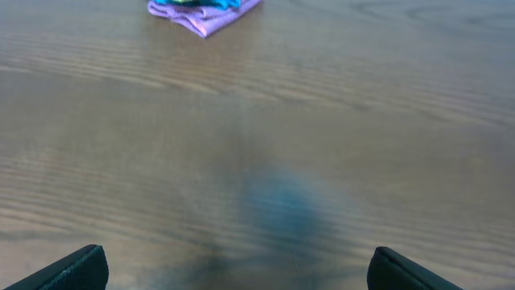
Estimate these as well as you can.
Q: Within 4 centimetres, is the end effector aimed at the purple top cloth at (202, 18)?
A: No
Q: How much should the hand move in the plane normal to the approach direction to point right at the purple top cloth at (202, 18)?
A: Left by 4.4 centimetres and up by 7.3 centimetres
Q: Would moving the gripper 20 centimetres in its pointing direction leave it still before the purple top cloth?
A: Yes
